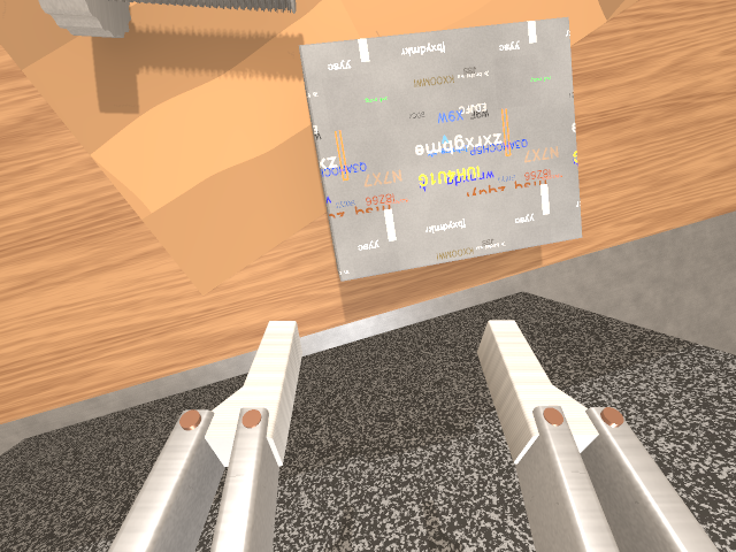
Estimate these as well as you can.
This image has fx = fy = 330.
Compare the depth of the box at pixel <444, 143> and pixel <308, 278>. Which is farther? -> pixel <308, 278>
Please tell me the depth of pixel <467, 109> as seen from the camera. I need it in millimeters. No need to be exact. Just the number. -> 154
How far away does pixel <60, 238> sit from the point where this was shot (millimeters)? No need to be exact. Just the number. -> 181
Which is more close to camera, pixel <385, 303> or pixel <577, 231>? -> pixel <577, 231>
Checking: how far is pixel <464, 211> from my camera right now (millimeters)? No need to be exact. Just the number. -> 160
